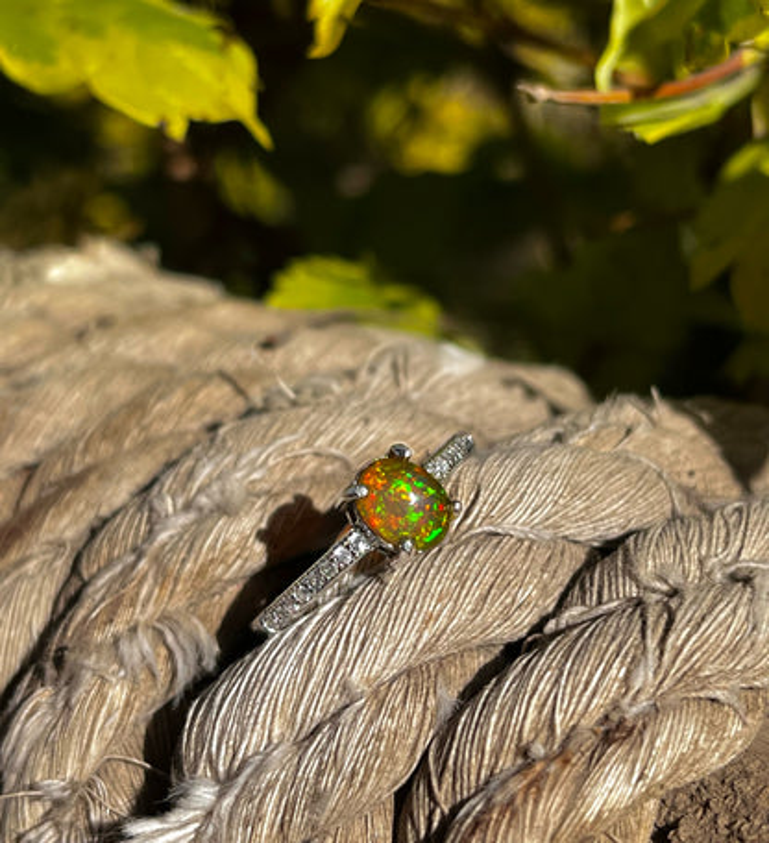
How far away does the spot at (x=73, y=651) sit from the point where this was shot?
Roughly 12.8 centimetres
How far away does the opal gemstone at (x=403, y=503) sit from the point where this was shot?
Roughly 12.3 centimetres
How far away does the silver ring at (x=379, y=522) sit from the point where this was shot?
Roughly 12.3 centimetres
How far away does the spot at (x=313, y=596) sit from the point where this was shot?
Roughly 12.3 centimetres
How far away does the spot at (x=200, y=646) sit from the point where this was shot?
Roughly 12.9 centimetres
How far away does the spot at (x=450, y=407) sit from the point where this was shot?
Roughly 15.2 centimetres
